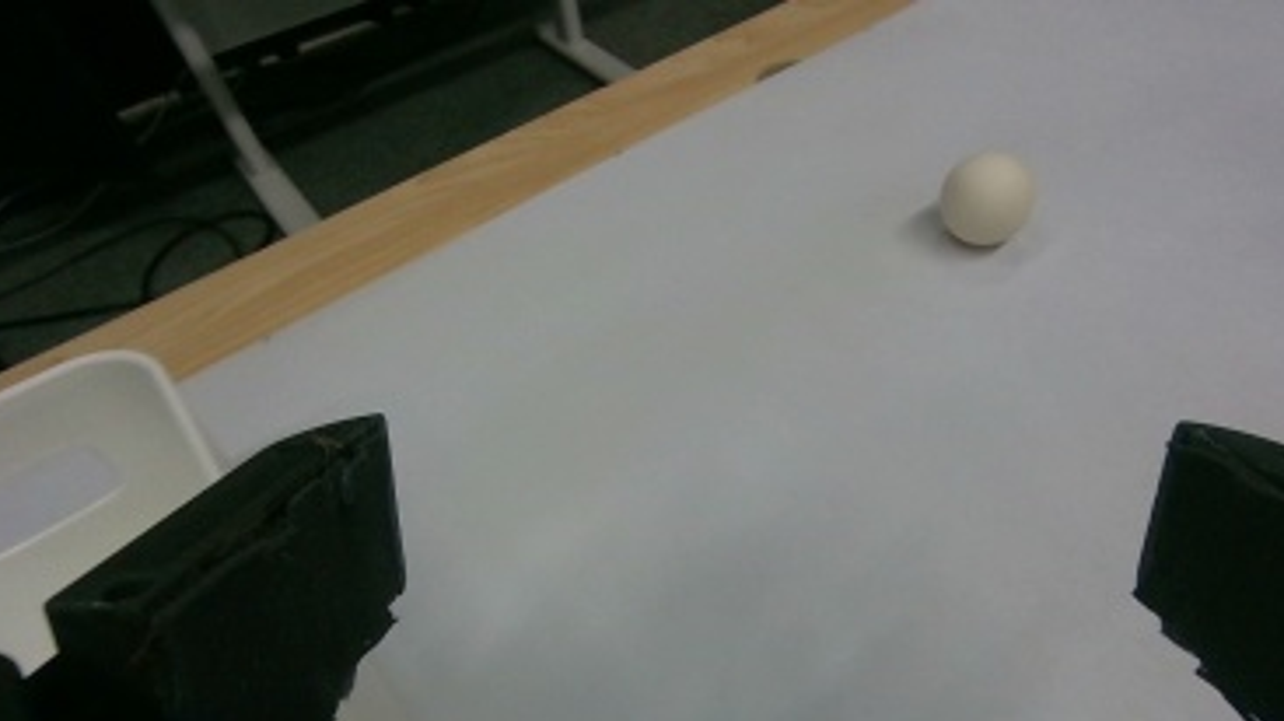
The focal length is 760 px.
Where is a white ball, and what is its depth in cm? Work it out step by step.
Pixel: (984, 204)
Edges: (955, 168), (1016, 229)
Size in the image = √((1016 - 955)² + (229 - 168)²) = 86 px
Actual size ≈ 3.8 cm
Depth = focal length × actual size / size in the image = 760 × 3.8 / 86 = 33.6 cm
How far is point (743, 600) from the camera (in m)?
0.247
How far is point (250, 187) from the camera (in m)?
1.559
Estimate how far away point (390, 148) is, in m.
1.608
